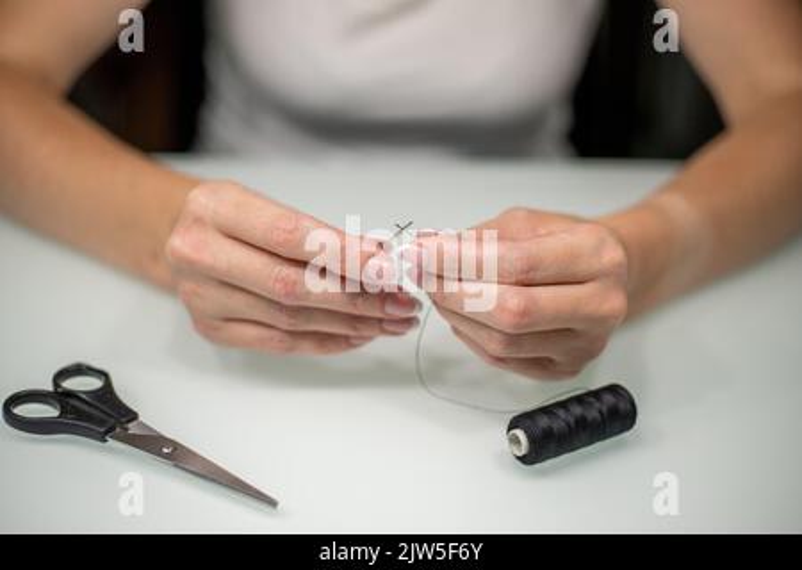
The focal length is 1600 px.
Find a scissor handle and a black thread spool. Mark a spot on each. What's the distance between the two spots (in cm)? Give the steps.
Scissor handle: at (95, 394), depth ≈ 61.9 cm
Black thread spool: at (571, 424), depth ≈ 59.8 cm
Gap in the image plane ≈ 18.2 cm
Depth gap = 61.9 − 59.8 = 2.1 cm
Total distance = √(gap in the image plane² + depth gap²) = √(18.2² + 2.1²) = 18.3 cm
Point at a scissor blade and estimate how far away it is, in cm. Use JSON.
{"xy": [189, 462], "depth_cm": 59.2}
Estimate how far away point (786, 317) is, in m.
0.699
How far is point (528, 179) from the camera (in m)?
0.790
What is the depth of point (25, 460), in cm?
60.1
